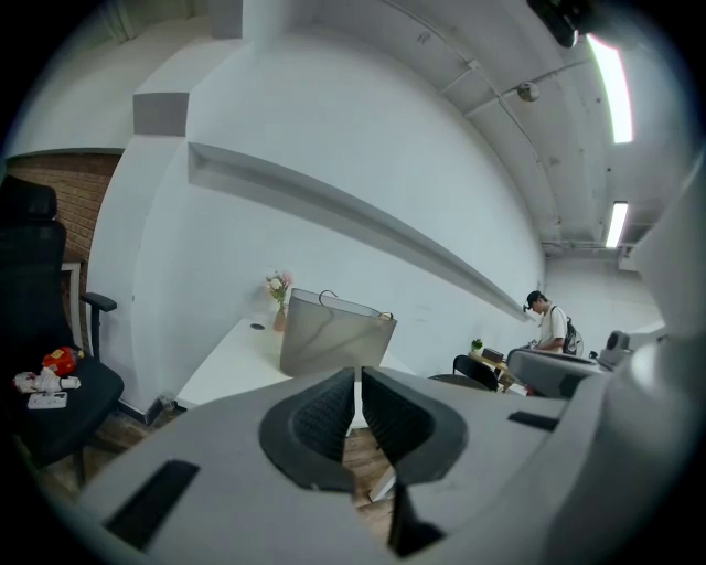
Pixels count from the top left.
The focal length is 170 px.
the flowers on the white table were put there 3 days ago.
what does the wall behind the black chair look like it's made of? it looks like it's made of brick.
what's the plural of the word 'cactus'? the plural of cactus is cacti, though cactuses is fine too.
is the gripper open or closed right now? nearly closed, with a small gap
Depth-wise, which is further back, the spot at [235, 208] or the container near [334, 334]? spot at [235, 208]
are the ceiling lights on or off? the ceiling lights are on.
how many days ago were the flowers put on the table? 3 days ago
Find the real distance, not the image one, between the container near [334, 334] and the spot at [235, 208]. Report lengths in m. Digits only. 0.763
